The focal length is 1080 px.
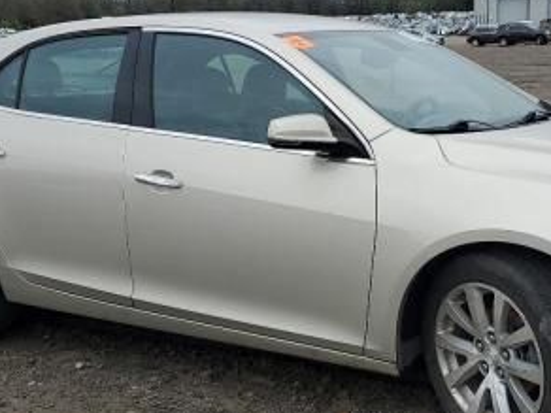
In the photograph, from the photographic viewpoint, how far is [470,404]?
4005 mm

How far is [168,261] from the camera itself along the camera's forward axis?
468 cm

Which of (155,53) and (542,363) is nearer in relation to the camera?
(542,363)

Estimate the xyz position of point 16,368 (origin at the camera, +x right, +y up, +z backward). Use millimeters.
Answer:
(-1249, -786, -5275)

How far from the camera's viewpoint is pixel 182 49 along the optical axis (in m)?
4.92

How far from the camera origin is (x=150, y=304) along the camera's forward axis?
4.80 metres

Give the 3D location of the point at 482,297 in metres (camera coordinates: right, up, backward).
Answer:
(0.76, -0.33, -3.88)

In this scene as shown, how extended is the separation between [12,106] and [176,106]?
41.1 inches

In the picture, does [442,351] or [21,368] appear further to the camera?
[21,368]

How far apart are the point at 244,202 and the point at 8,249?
1.45 metres

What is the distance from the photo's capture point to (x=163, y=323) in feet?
15.8

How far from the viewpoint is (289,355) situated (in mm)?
4654

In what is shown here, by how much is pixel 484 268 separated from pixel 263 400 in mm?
1325

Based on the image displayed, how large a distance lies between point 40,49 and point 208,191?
1.48 meters

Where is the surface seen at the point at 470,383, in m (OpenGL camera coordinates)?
(0.75, -0.68, -4.05)

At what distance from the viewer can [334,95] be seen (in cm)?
437

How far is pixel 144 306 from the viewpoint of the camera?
4.83 meters

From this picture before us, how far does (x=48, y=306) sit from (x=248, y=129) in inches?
56.8

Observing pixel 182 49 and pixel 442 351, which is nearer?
pixel 442 351

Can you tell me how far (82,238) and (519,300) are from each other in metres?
2.14

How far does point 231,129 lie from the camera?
4.61m
